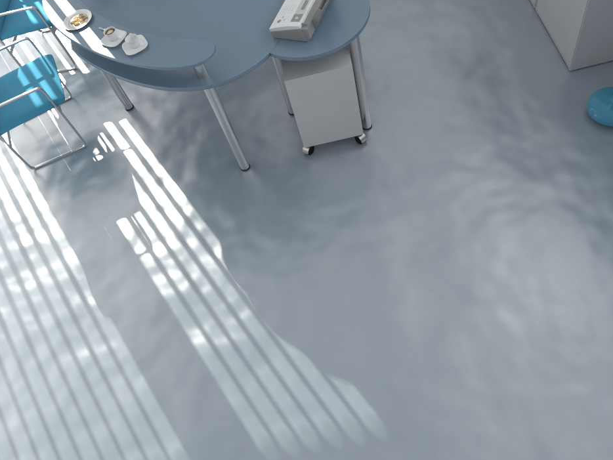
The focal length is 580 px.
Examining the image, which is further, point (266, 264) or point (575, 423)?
point (266, 264)

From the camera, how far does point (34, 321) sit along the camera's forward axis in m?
3.20

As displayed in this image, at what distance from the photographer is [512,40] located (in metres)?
3.60

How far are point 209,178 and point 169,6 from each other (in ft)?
3.21

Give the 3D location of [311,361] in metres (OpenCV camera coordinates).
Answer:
(0.02, 0.63, 2.79)

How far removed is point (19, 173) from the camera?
12.5ft

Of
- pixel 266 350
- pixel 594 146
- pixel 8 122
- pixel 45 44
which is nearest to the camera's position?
pixel 266 350

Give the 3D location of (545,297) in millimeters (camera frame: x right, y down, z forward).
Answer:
(1123, 317, 2739)

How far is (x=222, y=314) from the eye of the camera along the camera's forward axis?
3011 mm

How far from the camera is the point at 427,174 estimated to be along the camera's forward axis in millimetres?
3216

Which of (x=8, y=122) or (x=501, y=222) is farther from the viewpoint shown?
(x=8, y=122)

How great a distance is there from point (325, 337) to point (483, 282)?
0.81 metres

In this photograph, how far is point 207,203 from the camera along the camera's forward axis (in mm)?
3402

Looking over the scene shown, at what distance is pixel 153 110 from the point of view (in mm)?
3887

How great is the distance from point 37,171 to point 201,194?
1.21m

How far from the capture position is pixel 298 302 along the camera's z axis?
2965 mm

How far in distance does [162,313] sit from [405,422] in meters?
1.37

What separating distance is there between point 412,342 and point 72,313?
184 cm

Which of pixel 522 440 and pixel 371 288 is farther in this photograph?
pixel 371 288

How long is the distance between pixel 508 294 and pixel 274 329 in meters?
1.15

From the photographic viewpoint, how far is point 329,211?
321cm

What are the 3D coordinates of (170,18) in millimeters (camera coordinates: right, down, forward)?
(-727, -1133, 3118)

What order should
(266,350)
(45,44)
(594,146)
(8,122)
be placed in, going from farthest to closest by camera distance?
(45,44) > (8,122) > (594,146) > (266,350)
